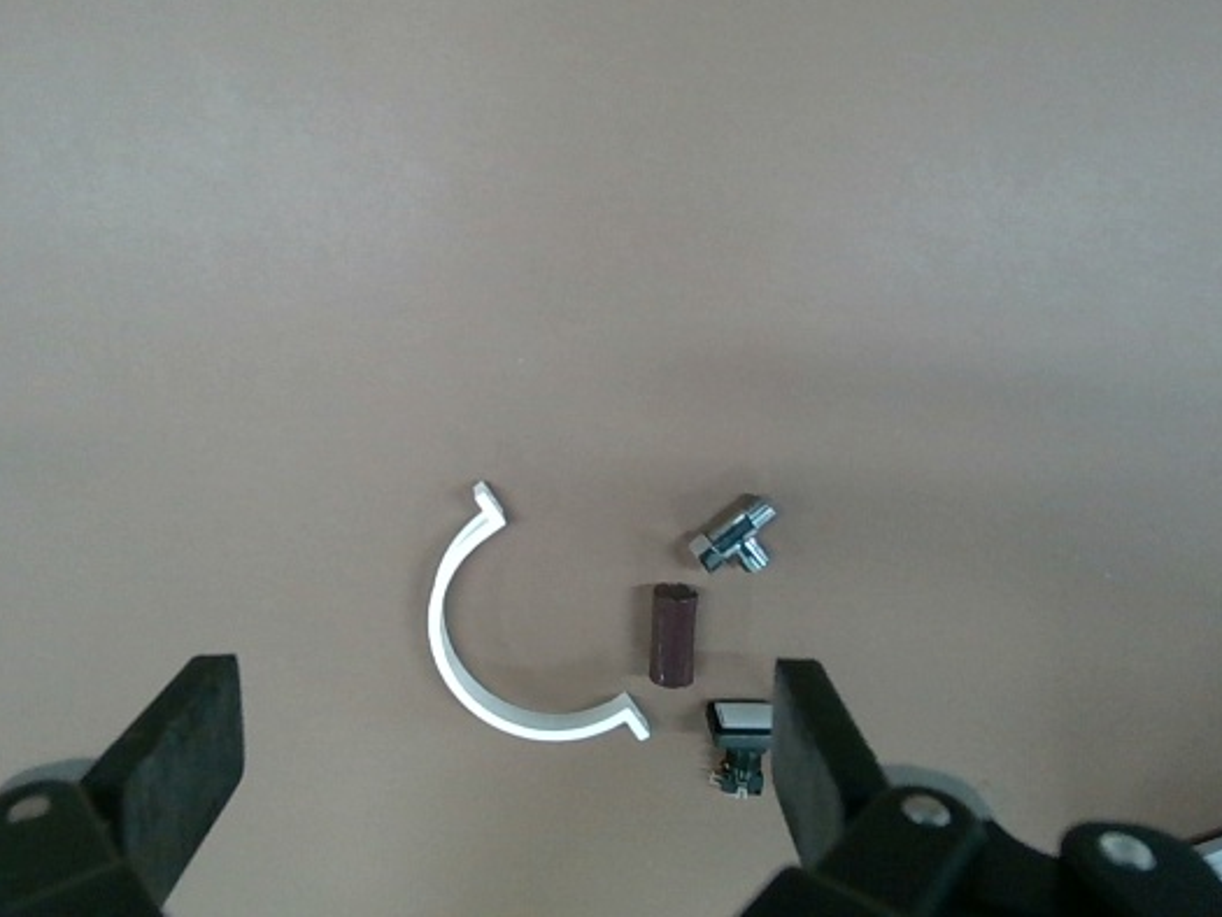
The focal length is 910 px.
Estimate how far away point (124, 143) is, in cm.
55.0
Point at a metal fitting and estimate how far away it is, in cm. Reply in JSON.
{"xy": [729, 538], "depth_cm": 57.8}
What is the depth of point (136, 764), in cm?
11.7
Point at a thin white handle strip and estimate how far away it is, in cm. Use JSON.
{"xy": [506, 718], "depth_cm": 58.9}
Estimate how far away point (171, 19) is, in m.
0.542
